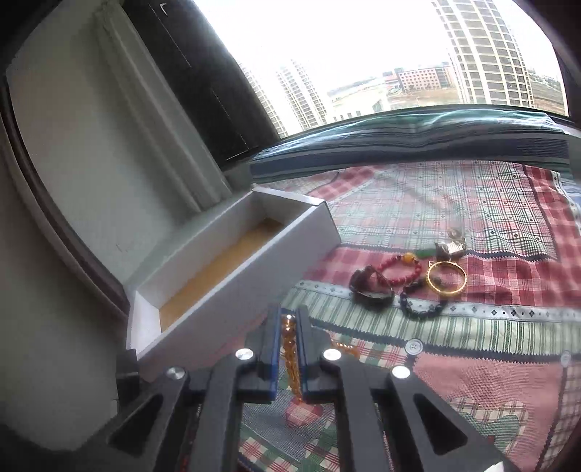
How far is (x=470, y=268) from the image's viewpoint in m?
0.25

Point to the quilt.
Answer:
[472, 349]

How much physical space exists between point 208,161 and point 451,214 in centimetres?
100.4

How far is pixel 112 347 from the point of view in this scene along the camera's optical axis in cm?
76.8

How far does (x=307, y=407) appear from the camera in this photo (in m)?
0.23

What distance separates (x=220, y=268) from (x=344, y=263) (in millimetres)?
340

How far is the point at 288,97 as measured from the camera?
2.509ft

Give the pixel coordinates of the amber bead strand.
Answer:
(291, 349)

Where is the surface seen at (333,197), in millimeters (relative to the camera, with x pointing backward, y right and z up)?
(-587, 128, 143)

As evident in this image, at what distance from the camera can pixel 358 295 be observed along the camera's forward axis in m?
0.33

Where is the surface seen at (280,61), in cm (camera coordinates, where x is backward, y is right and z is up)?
(-64.6, -2.4, 74.8)

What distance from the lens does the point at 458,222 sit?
0.32 meters

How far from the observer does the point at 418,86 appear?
47.1 cm

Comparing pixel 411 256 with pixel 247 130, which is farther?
pixel 247 130

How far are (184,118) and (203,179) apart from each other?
1.091ft

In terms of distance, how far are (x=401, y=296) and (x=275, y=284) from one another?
212 millimetres

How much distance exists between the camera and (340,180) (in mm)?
635

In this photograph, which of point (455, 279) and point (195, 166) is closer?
point (455, 279)
